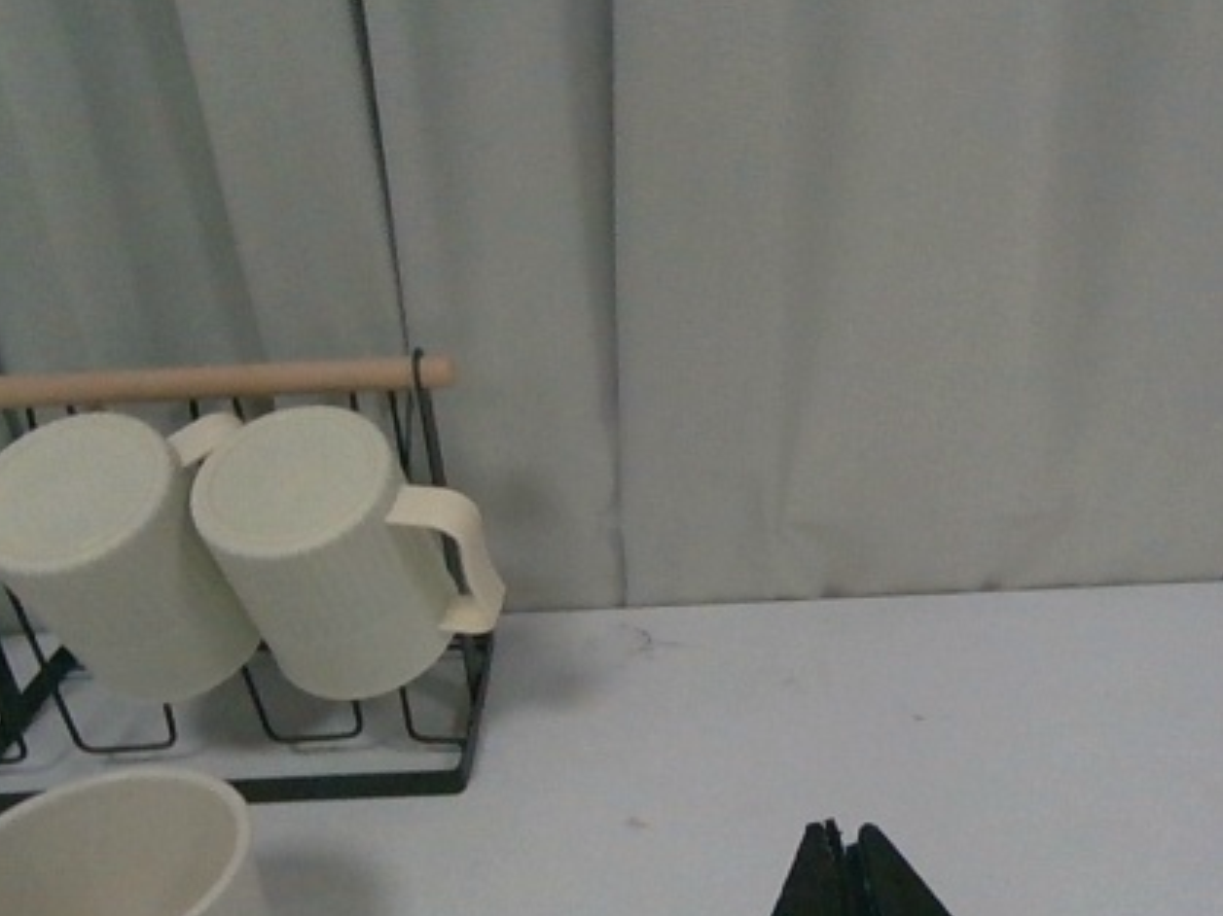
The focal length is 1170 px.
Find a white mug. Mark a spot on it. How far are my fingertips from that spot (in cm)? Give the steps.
Where the fingertips would meet: at (793, 847), depth ≈ 10.0 cm
White mug: at (80, 526), depth ≈ 41.4 cm
Forward = object depth - fingertip depth = 41.4 - 10.0 = 31.4 cm
Right of the fingertips ≈ -23.1 cm
Down from the fingertips ≈ -4.4 cm
Total distance = sqrt(forward^2 + right^2 + down^2) = sqrt(31.4^2 + (-23.1)^2 + (-4.4)^2) = 39.2 cm
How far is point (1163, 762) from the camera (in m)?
0.53
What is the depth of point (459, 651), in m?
0.59
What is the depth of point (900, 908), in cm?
8.5
